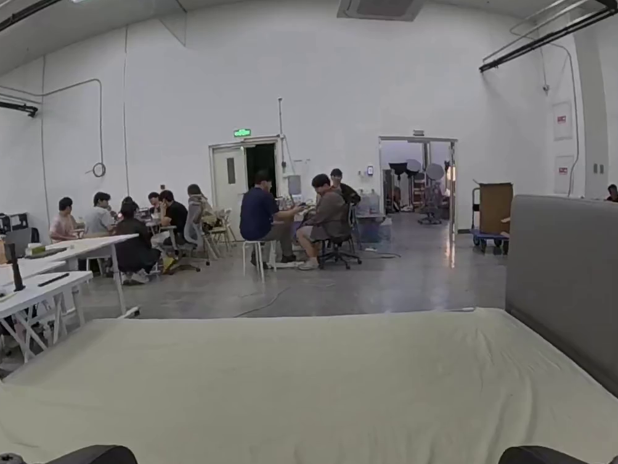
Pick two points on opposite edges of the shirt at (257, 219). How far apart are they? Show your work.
Actual span ≈ 62.0 cm
Edge pixels: (256, 240), (261, 188)
Span in the image = √((261 − 256)² + (240 − 188)²) = 52 px
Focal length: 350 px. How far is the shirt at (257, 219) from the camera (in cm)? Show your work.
Distance = focal length × actual span / span in the image = 350 × 62.0 / 52 = 417.3 cm
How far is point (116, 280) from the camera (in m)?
2.74
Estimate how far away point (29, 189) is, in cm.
659.0
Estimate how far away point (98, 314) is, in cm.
302.6
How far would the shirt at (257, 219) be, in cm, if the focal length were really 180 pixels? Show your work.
Distance = focal length × actual span / span in the image = 180 × 62.0 / 52 = 214.6 cm
